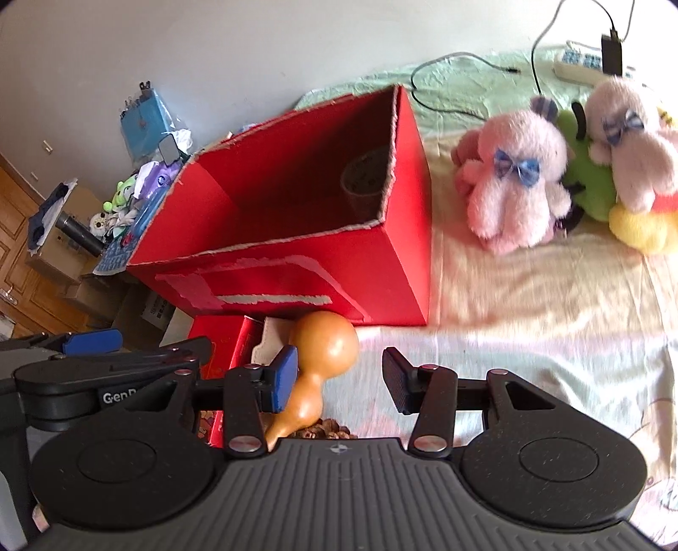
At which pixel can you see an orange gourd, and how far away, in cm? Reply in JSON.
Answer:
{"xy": [322, 352], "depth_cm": 23.1}

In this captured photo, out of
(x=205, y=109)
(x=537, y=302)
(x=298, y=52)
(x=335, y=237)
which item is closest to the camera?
(x=335, y=237)

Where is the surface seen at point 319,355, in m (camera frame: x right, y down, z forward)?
(-0.016, 0.061, 0.231)

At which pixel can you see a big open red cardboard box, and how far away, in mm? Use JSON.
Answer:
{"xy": [382, 271], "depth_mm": 200}

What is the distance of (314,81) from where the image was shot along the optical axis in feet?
2.194

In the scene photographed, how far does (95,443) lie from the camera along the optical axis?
4.4 centimetres

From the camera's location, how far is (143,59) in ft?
2.076

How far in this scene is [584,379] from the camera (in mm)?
174

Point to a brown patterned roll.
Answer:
(365,187)

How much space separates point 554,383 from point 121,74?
48.35 inches

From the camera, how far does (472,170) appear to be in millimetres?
253

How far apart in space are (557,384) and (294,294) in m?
0.217

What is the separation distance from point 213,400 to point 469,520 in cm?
7.6

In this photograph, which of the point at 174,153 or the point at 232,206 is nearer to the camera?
the point at 232,206

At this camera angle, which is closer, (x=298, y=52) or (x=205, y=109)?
(x=298, y=52)

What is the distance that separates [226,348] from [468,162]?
28.4 centimetres

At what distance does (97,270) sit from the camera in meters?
0.762

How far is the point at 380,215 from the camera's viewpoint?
16.7cm

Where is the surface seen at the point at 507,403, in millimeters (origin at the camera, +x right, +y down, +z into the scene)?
(42, 33, 67)

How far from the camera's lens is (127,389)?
0.100 m
